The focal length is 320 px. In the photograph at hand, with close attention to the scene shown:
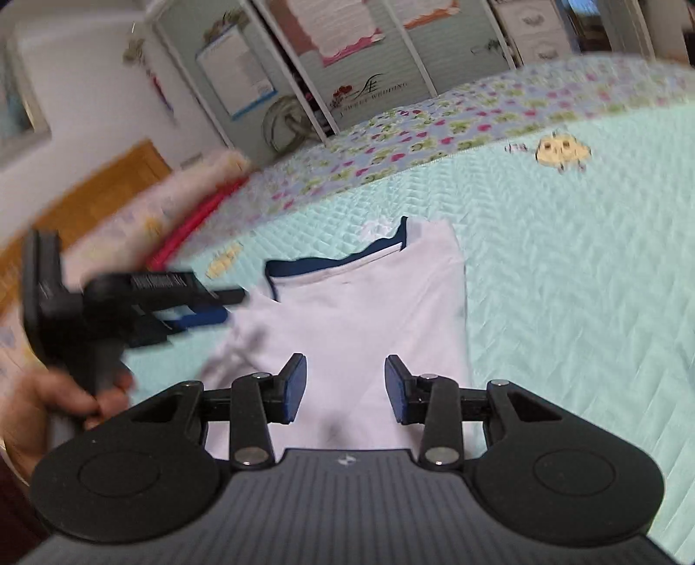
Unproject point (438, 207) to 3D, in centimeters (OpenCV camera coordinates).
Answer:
(10.3, -9.0, 35.7)

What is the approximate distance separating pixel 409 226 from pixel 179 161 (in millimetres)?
2044

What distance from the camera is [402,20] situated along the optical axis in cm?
143.0

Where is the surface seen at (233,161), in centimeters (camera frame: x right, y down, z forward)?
(-53.7, -56.8, 135.4)

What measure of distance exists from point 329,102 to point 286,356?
2052mm

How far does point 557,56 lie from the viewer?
1.272 m

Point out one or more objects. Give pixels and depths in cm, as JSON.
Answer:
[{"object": "wooden headboard", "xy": [109, 183], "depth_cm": 118.7}]

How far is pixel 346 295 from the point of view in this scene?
29.7 cm

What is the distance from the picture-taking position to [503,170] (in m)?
0.349

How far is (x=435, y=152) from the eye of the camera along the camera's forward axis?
1.721 feet

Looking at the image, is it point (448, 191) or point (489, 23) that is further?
point (489, 23)

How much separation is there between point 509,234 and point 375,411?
0.615 ft

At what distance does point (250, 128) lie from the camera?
210.6cm

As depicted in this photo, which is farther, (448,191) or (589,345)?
(448,191)

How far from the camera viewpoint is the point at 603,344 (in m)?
0.139

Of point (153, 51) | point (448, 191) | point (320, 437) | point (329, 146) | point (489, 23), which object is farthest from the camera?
point (153, 51)

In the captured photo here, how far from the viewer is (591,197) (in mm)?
232

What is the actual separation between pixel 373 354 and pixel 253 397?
14.2 centimetres
